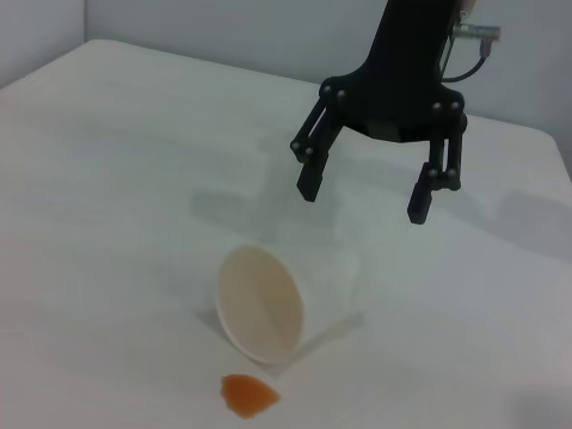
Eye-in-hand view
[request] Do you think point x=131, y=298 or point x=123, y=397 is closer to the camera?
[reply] point x=123, y=397
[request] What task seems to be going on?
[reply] The gripper may be about to pick up one of the objects on the white surface, but it isn't clear which.
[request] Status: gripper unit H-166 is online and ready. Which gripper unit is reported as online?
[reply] The gripper unit reported as online is H-166.
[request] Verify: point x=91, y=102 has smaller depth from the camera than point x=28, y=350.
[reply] Nope
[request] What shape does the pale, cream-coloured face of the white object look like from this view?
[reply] An oval
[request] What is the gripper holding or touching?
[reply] Nothing
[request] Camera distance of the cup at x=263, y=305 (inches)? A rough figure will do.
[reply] 18
